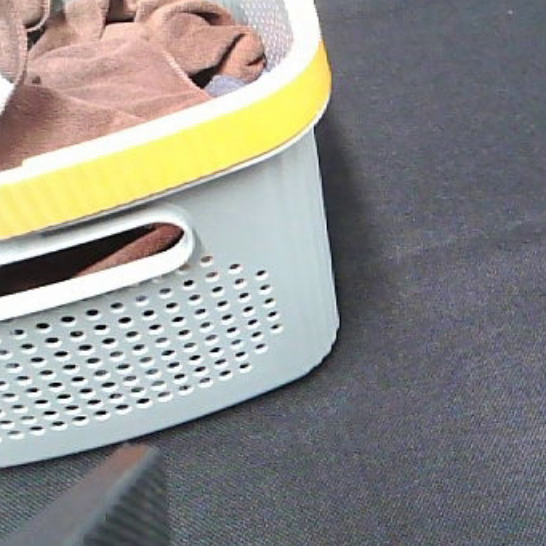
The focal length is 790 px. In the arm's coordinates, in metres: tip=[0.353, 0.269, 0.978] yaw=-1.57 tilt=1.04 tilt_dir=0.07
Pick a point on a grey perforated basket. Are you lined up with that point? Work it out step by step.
Grey perforated basket: at (76, 367)
Going straight down, the gripper lands: below the picture
Gap right in the picture ≈ -0.149 m
Gap up in the picture ≈ 0.146 m
Picture right, in the arm's axes = (cos(yaw), sin(yaw)) = (cos(-1.57), sin(-1.57)) = (0.001, -1.000)
Picture up, in the arm's axes = (-sin(yaw), cos(yaw)) = (1.000, 0.001)
Move = gap right · picture right + gap up · picture up = -0.149 · (0.001, -1.000) + 0.146 · (1.000, 0.001) = (0.146, 0.149) m
New position = tip + move = (0.353, 0.269) + (0.146, 0.149) = (0.499, 0.418) m
Distance to move = √(0.146² + 0.149²) = 0.209 m
Lined up (within 0.02 m)? 0.209 ≥ 0.02, so no
